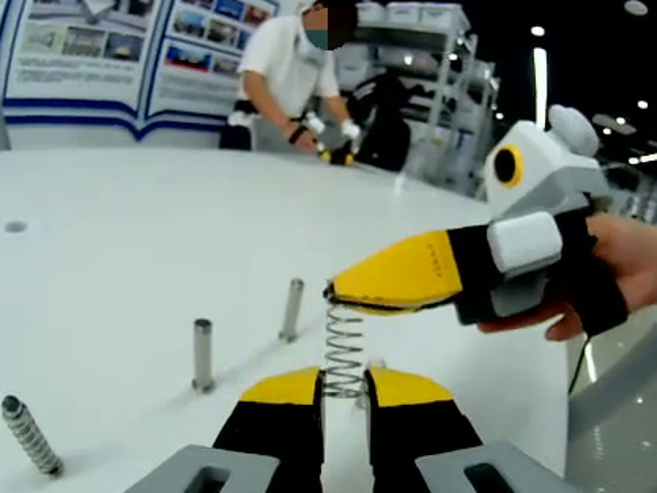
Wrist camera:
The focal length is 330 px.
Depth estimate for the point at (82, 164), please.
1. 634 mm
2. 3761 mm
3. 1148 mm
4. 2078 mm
1
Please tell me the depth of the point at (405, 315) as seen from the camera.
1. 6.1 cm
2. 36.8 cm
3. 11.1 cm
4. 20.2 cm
2
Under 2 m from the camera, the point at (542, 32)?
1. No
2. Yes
1
